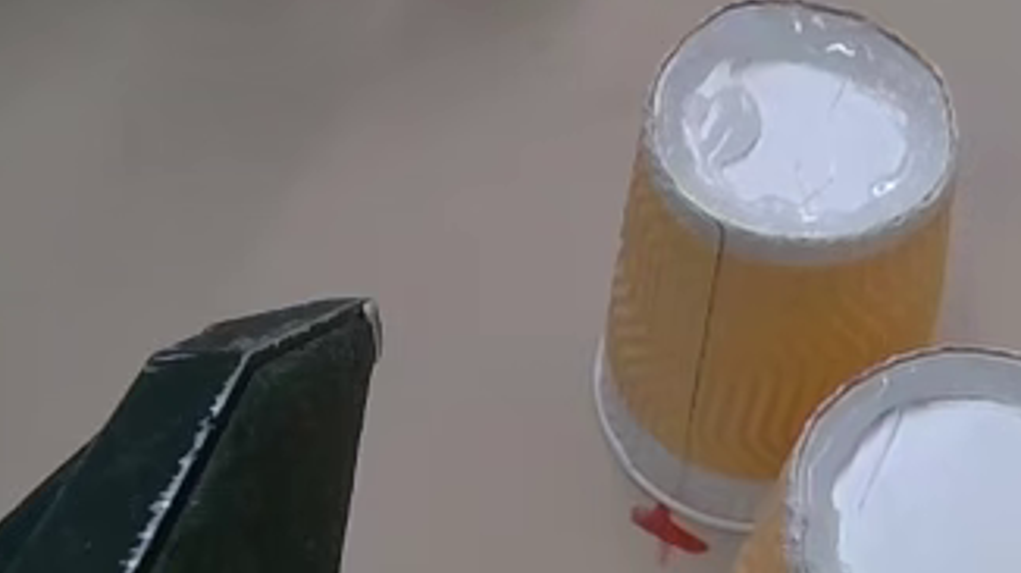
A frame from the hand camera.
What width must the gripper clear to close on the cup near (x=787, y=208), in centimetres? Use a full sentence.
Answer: The cup near (x=787, y=208) is roughly 5.9 centimetres across.
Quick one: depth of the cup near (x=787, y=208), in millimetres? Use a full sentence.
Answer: Looking through the camera, the cup near (x=787, y=208) is about 199 millimetres away.
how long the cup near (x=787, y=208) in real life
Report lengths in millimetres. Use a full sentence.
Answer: The longest measurement of the cup near (x=787, y=208) is around 106 millimetres.
